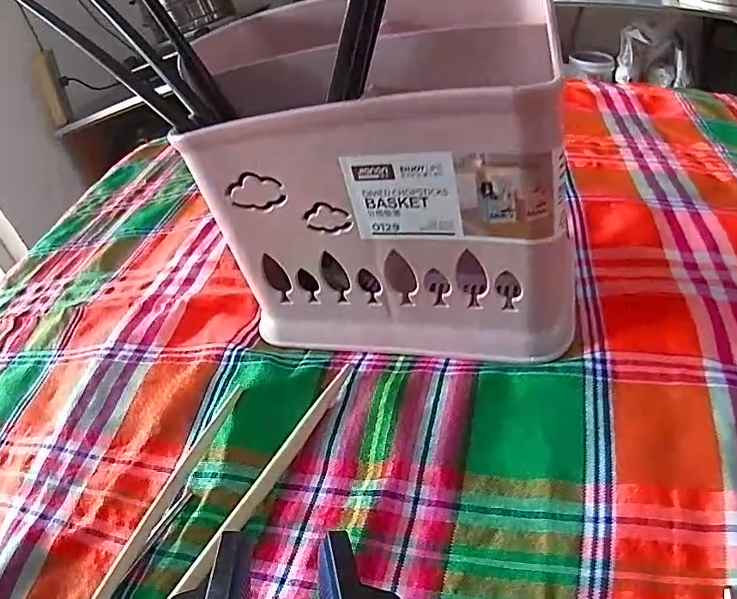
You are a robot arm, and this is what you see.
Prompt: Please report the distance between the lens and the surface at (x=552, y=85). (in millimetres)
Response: approximately 146 mm

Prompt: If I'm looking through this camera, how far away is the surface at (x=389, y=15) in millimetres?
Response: approximately 224 mm

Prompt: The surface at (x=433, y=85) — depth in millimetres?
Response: approximately 196 mm

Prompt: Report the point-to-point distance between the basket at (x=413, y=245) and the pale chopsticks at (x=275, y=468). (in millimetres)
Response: approximately 98 mm

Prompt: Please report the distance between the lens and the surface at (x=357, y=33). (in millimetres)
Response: approximately 174 mm

